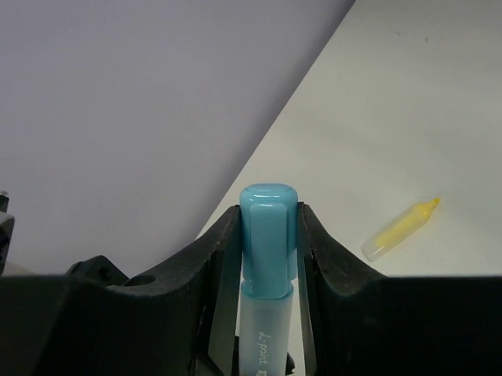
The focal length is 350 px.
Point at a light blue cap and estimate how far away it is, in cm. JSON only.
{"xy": [268, 206], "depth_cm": 13.4}
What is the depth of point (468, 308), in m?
0.03
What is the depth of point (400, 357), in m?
0.03
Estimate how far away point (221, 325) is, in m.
0.09
